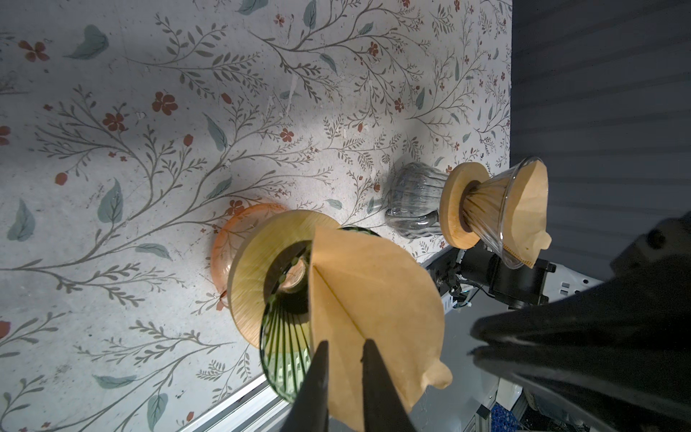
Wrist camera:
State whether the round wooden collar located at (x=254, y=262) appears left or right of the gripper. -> Left.
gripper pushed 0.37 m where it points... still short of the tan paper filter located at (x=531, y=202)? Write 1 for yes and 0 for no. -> 0
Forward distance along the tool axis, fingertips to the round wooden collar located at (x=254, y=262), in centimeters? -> 6.7 cm.
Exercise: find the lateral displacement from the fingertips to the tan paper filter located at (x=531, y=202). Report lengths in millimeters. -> Right by 189 mm.
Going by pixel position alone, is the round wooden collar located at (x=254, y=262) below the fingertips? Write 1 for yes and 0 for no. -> 0.
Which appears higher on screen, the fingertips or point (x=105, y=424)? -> The fingertips.
